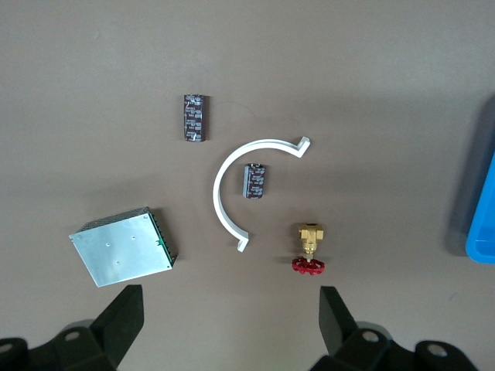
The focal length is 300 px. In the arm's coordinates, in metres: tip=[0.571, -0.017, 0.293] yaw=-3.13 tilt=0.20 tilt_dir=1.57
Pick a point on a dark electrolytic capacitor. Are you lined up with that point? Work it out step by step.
Dark electrolytic capacitor: pixel (253, 170)
Going straight down, the gripper lands at: (243, 175)
Error right in the picture ≈ 0.014 m
Error up in the picture ≈ 0.009 m
Picture right, in the arm's axes = (cos(yaw), sin(yaw)) = (cos(-3.13), sin(-3.13)) = (-1.000, -0.012)
Picture up, in the arm's axes = (-sin(yaw), cos(yaw)) = (0.012, -1.000)
Move = error right × picture right + error up × picture up = 0.014 × (-1.000, -0.012) + 0.009 × (0.012, -1.000) = (-0.014, -0.009) m
Goal = tip + move = (0.571, -0.017) + (-0.014, -0.009) = (0.557, -0.026) m
Distance to move = √((-0.014)² + (-0.009)²) = 0.017 m
Lined up (within 0.02 m)? 0.017 < 0.02, so yes
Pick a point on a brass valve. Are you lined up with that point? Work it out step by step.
Brass valve: pixel (310, 232)
Going straight down, the gripper lands at: (243, 175)
Error right in the picture ≈ 0.101 m
Error up in the picture ≈ -0.091 m
Picture right, in the arm's axes = (cos(yaw), sin(yaw)) = (cos(-3.13), sin(-3.13)) = (-1.000, -0.012)
Picture up, in the arm's axes = (-sin(yaw), cos(yaw)) = (0.012, -1.000)
Move = error right × picture right + error up × picture up = 0.101 × (-1.000, -0.012) + (-0.091) × (0.012, -1.000) = (-0.102, 0.090) m
Goal = tip + move = (0.571, -0.017) + (-0.102, 0.090) = (0.469, 0.073) m
Distance to move = √((-0.102)² + 0.090²) = 0.136 m
Lined up (within 0.02 m)? 0.136 ≥ 0.02, so no
